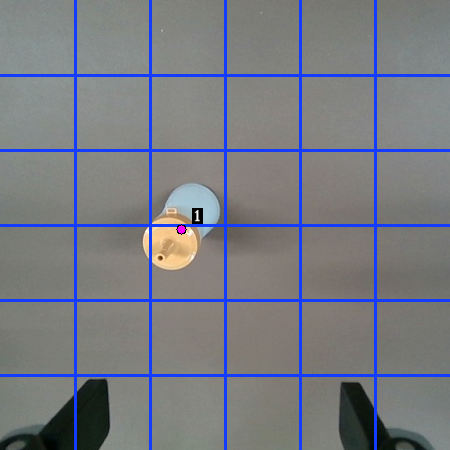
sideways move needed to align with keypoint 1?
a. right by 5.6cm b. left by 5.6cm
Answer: b. left by 5.6cm
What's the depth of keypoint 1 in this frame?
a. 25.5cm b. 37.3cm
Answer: b. 37.3cm
